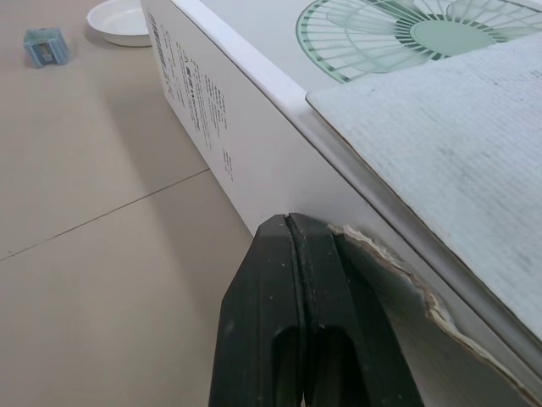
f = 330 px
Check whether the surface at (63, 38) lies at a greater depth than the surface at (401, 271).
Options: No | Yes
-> Yes
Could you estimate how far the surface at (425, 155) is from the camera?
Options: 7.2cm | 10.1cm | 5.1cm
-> 7.2cm
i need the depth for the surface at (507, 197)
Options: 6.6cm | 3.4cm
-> 6.6cm
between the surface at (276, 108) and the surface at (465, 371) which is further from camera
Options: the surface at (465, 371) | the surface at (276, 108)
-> the surface at (276, 108)
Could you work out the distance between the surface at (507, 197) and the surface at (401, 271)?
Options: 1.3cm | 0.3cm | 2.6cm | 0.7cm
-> 2.6cm
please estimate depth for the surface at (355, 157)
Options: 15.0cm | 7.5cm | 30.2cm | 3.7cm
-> 7.5cm
